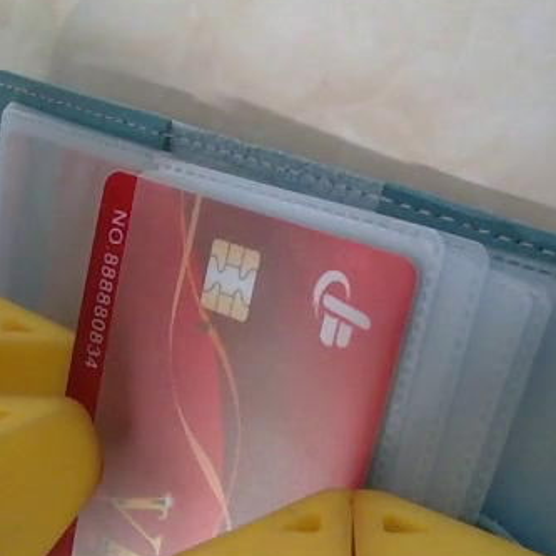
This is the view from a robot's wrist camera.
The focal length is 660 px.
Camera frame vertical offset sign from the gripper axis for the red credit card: Up
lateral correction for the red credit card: Left
